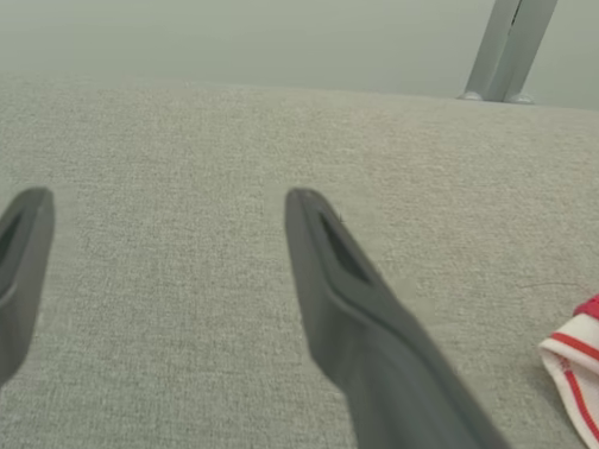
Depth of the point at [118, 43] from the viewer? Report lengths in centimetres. about 72.2 centimetres
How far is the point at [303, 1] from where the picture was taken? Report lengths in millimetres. about 732 millimetres
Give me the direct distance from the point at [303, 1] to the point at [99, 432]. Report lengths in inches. about 25.3 inches
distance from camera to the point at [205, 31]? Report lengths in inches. about 28.9 inches
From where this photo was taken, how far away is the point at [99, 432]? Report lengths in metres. about 0.204 metres
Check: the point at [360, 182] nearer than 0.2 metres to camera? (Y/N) N
